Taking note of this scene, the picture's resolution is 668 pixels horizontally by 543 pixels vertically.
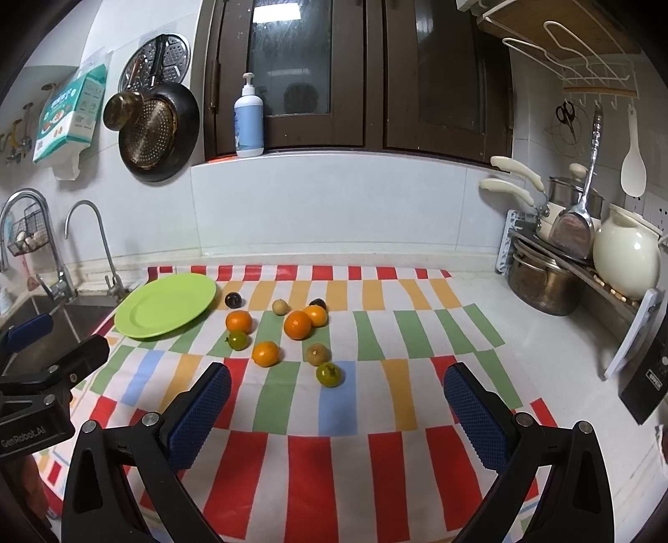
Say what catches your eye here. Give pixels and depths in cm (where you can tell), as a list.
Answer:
- white jug [626,259]
- empty green plate [166,305]: 40.7 cm

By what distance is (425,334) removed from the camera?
0.364 meters

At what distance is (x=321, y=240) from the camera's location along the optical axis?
52.8 centimetres

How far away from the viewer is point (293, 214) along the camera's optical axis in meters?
0.498

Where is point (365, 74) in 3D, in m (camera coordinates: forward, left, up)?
(0.415, -0.059, 0.461)

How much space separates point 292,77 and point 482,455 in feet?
2.116

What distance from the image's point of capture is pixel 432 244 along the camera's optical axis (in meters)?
0.545

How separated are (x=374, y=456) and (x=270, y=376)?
0.156 metres

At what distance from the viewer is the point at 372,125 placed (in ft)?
1.553

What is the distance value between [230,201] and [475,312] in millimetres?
513

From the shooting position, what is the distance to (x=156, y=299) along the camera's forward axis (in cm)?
42.4

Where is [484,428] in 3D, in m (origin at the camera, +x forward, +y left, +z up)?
(0.067, -0.050, -0.048)

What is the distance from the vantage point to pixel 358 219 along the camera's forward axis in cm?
51.1

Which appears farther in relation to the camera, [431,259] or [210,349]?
[431,259]

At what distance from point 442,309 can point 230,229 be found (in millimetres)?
449

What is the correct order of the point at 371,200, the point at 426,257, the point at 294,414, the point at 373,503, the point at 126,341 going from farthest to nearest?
1. the point at 426,257
2. the point at 371,200
3. the point at 126,341
4. the point at 294,414
5. the point at 373,503

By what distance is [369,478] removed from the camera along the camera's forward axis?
0.182m

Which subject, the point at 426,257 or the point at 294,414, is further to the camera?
the point at 426,257
